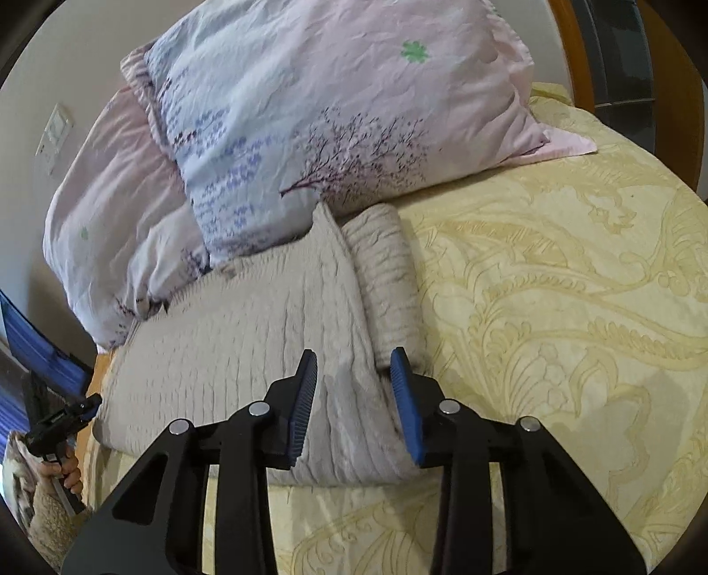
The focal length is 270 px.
Q: The bedspread near 553,310 to pixel 372,513, how far?
A: Somewhere around 15.2 cm.
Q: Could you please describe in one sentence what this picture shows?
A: A black two-jawed gripper is in front of a folded beige ribbed fabric on a bed with a yellow patterned cover and printed pillows, while a hand holding a black device is visible at the lower left.
Q: Depth to pixel 401,151, please.
A: I'd say 21.0 cm.
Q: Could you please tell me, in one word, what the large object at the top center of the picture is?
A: Pillow
Q: If I'm looking through this camera, how far away is the bedspread near 553,310?
A: Estimated at 12.8 cm.
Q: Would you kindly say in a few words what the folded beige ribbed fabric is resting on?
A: A yellow patterned bedspread
Q: What's the extra depth of pixel 372,513 beyond pixel 171,476?
A: It's 6.1 cm deeper.
